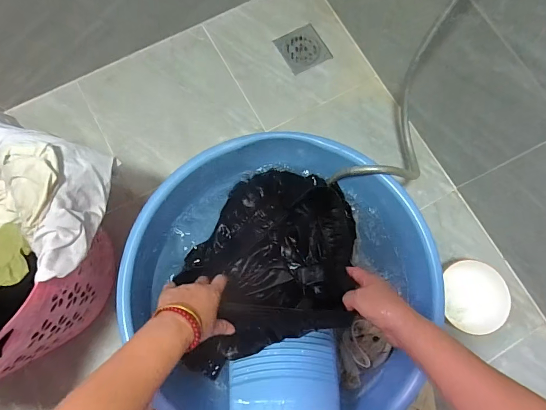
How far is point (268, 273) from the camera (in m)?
0.571
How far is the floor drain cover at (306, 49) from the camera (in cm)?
82.6
